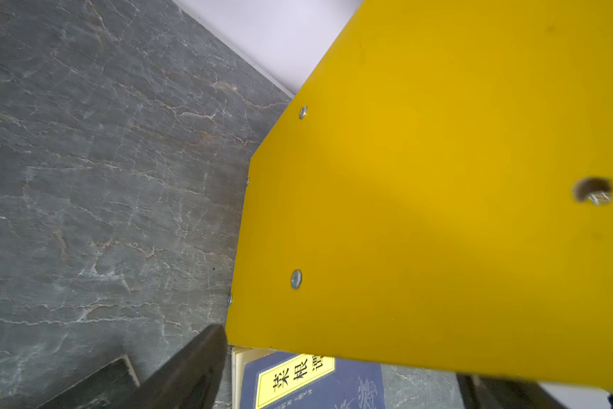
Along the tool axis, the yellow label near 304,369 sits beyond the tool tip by 83 millimeters.
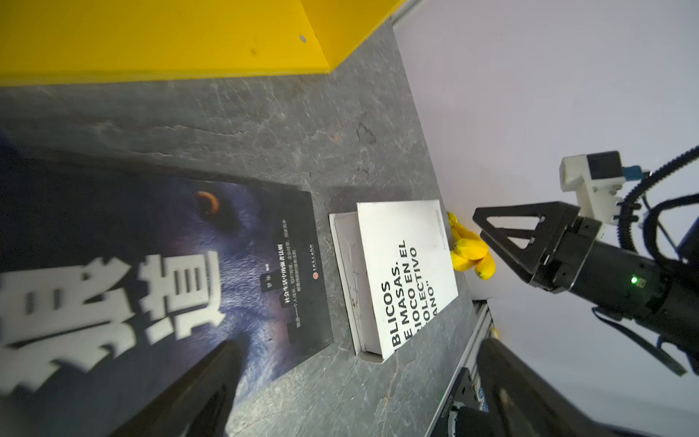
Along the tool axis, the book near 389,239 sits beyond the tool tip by 196 millimeters.
